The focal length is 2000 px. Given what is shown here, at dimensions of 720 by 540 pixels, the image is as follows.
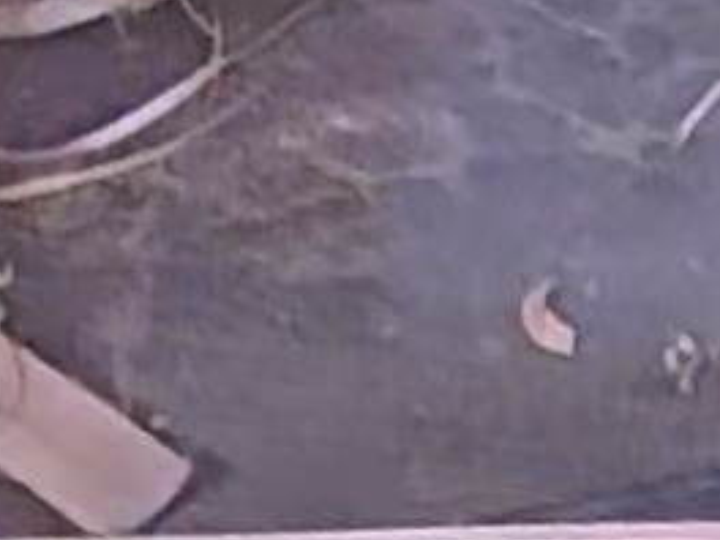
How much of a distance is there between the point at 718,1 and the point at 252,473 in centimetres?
41.4

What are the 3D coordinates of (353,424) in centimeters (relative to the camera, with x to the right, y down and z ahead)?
(-0.3, 6.4, 82.6)

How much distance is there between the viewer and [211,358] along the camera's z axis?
33.97 inches

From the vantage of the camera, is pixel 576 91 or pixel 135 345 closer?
pixel 135 345

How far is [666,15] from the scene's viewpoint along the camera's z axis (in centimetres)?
104.6

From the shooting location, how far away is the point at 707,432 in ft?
2.596

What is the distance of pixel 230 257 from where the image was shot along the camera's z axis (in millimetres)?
921

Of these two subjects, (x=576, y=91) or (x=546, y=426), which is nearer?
(x=546, y=426)

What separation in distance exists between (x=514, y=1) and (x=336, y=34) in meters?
0.096

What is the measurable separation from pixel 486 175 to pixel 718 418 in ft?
0.659

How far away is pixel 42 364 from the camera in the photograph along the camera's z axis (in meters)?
0.848

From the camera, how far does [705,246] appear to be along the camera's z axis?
0.891 meters

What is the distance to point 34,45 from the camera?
3.429 feet

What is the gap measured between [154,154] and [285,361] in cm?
15.9

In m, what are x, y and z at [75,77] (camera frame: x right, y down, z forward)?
(-0.149, -0.100, 1.044)

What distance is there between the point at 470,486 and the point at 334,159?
24.3 centimetres

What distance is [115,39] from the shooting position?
1.051m

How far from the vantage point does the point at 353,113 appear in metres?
1.000

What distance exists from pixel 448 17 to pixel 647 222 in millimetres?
197

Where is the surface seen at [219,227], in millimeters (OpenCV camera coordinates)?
(-66, -20, 937)
